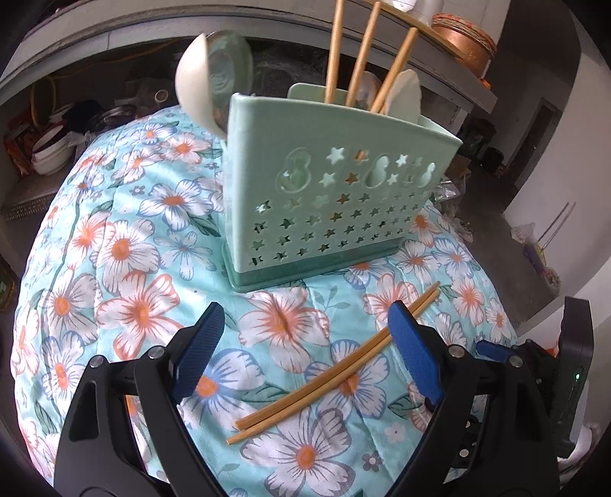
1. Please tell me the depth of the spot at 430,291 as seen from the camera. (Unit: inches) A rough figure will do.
It's about 9 in away.
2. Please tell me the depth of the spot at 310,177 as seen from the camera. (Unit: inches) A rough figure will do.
It's about 5 in away.
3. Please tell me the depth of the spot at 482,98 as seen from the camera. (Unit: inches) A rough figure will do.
It's about 17 in away.
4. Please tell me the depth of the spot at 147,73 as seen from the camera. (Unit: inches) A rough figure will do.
It's about 18 in away.
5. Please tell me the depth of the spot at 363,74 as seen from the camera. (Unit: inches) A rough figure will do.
It's about 6 in away.
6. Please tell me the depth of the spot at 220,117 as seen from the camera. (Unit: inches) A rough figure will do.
It's about 4 in away.
